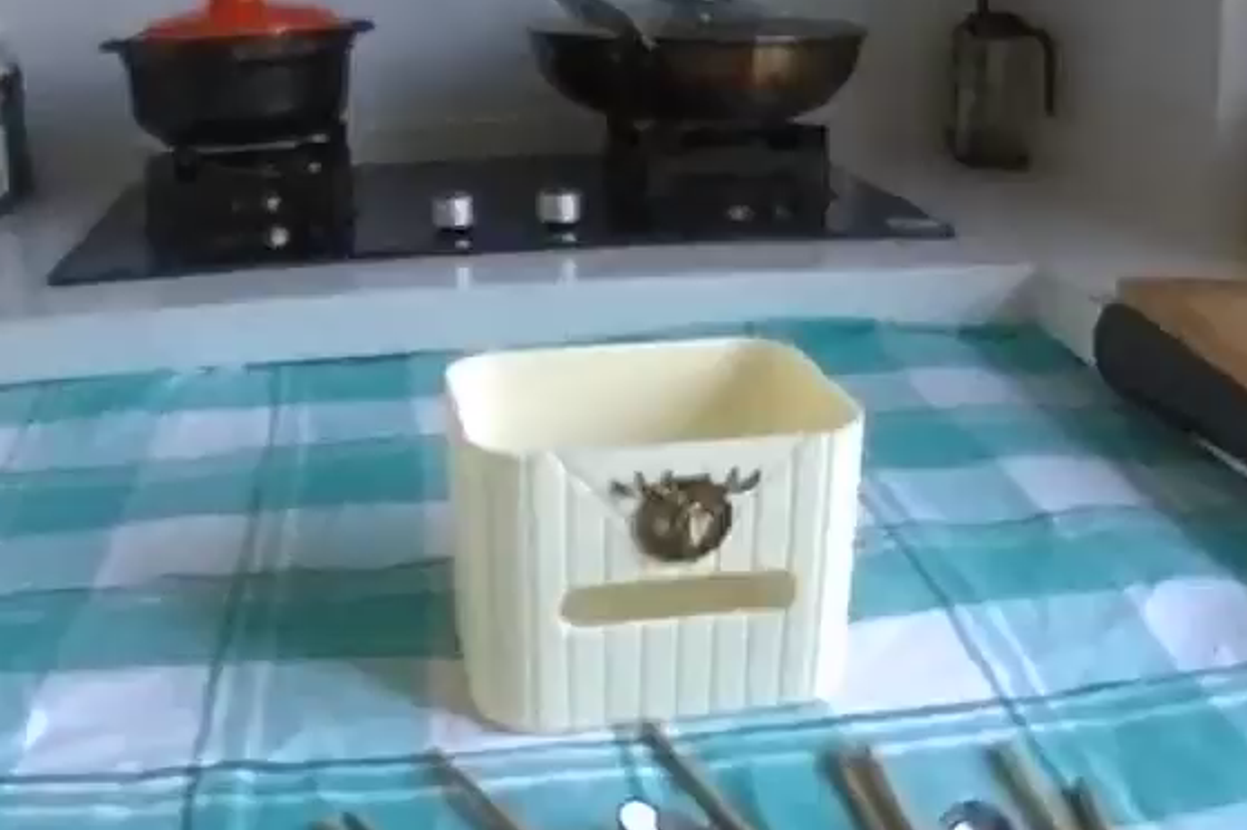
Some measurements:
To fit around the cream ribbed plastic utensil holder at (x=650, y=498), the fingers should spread 161 mm.
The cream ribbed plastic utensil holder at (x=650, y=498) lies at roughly 522 mm from the camera.
